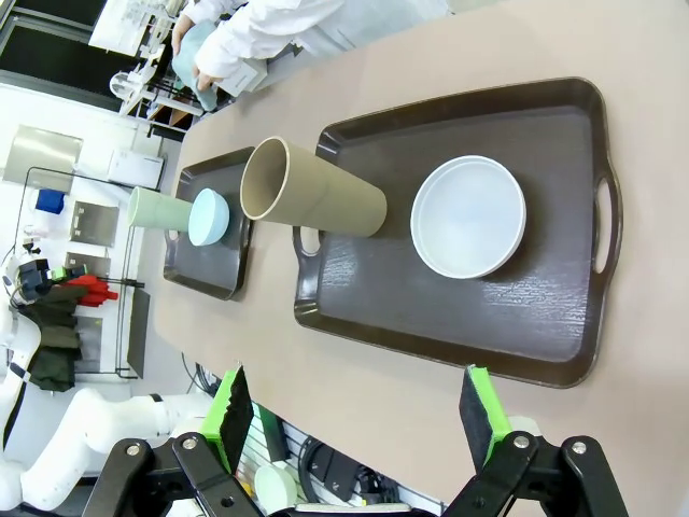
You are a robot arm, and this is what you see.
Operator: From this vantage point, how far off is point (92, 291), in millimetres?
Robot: I'd say 3248 mm.
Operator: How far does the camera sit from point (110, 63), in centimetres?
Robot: Approximately 323.1 cm.
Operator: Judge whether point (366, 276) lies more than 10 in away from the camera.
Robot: yes
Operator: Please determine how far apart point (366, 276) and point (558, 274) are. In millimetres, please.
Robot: My estimate is 267 mm.
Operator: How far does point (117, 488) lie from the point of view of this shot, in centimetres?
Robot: 7.7 cm, roughly.
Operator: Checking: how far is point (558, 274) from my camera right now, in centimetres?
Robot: About 33.1 cm.
